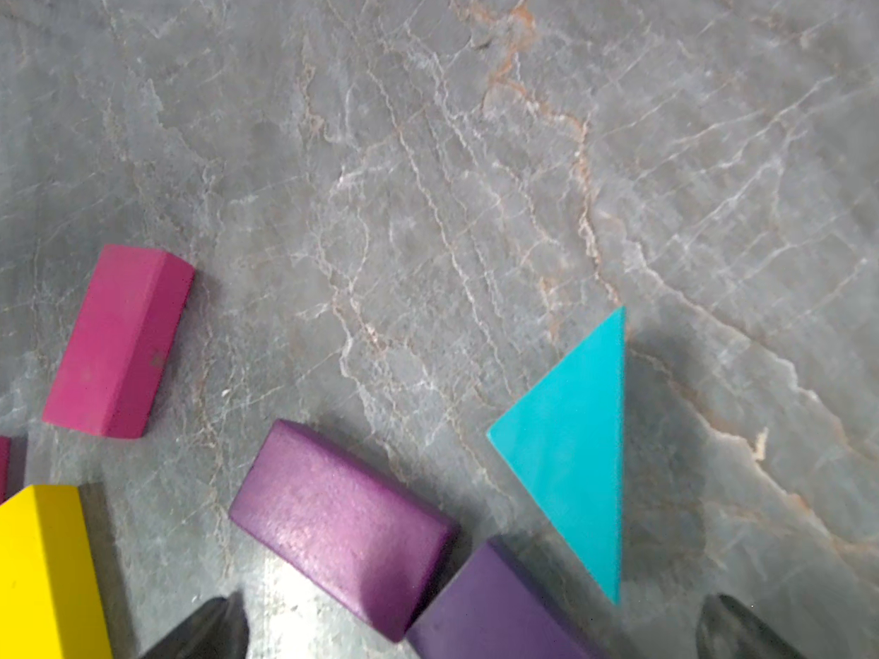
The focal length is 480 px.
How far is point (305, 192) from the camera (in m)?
0.172
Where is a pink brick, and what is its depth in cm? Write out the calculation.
Position in the image: (106, 381)
Endpoints: (74, 327), (167, 356)
Span in pixels = √((167 - 74)² + (356 - 327)²) = 97 px
True span ≈ 3.2 cm
Depth = focal length · true span / span in pixels = 480 · 3.2 / 97 = 15.8 cm
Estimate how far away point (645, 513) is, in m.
0.121
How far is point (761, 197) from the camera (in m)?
0.134
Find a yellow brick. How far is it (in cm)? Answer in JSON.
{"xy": [40, 635], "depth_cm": 13.7}
